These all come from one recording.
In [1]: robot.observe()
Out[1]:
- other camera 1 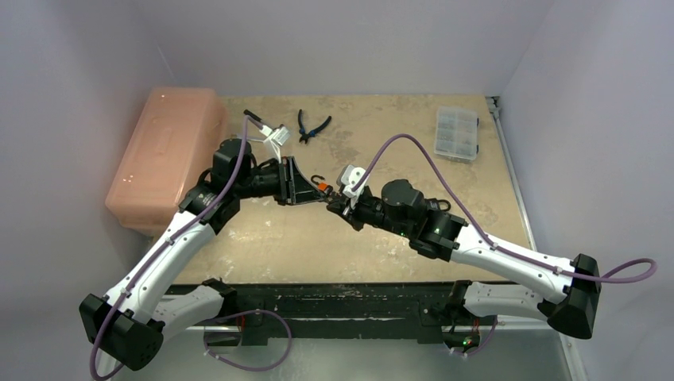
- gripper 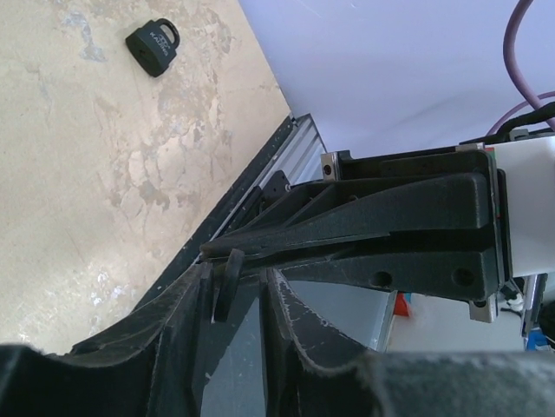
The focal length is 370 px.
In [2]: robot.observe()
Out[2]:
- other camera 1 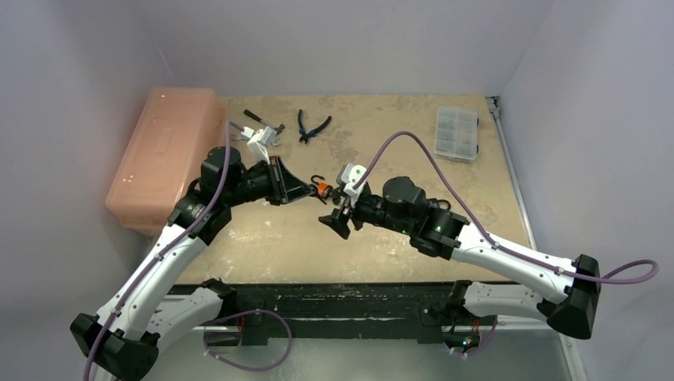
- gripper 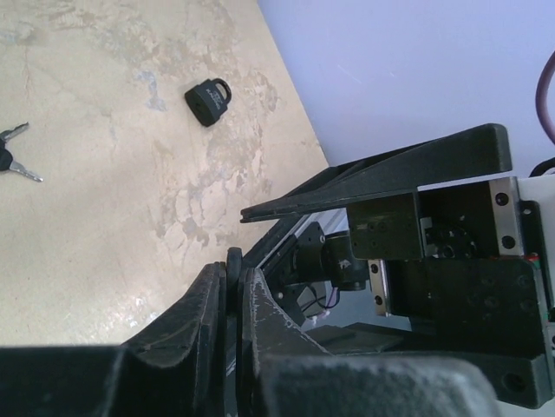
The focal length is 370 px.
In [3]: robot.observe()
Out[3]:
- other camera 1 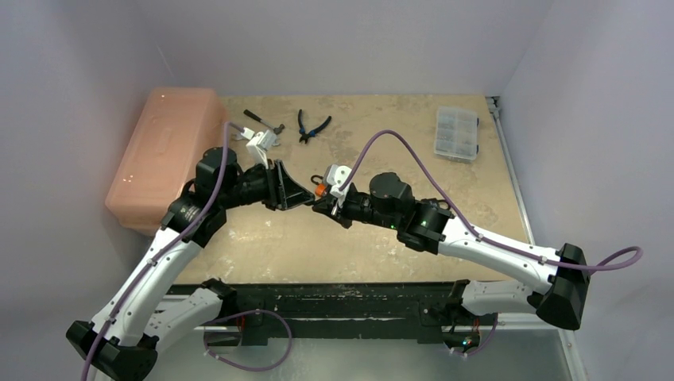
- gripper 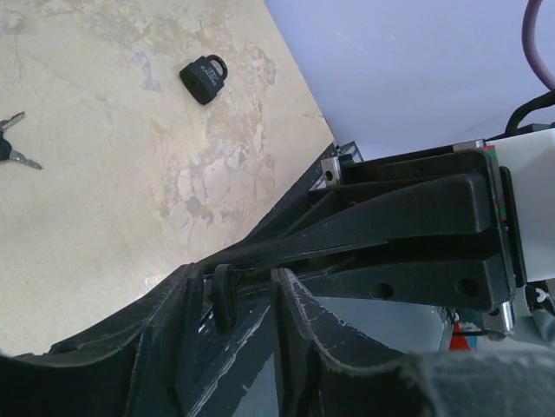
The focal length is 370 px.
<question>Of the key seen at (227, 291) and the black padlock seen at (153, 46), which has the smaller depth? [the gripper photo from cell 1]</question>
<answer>key</answer>
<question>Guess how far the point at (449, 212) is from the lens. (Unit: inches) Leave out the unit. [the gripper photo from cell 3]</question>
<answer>5.6</answer>
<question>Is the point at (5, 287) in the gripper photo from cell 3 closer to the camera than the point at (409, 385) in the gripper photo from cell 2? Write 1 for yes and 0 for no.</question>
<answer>0</answer>
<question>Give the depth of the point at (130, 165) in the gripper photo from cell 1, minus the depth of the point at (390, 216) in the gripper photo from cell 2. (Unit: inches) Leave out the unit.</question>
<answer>9.3</answer>
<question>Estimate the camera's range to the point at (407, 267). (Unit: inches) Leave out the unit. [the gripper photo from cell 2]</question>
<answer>8.1</answer>
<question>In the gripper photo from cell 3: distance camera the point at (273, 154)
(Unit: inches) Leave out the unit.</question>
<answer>25.2</answer>
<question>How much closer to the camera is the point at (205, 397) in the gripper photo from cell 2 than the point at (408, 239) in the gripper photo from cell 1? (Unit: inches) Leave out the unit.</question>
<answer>3.8</answer>
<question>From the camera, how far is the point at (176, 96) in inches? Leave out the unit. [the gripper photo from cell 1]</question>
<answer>20.2</answer>
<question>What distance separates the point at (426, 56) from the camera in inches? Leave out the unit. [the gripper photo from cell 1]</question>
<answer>25.7</answer>
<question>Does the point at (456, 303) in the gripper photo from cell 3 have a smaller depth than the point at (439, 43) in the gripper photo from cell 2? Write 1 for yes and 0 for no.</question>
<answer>1</answer>
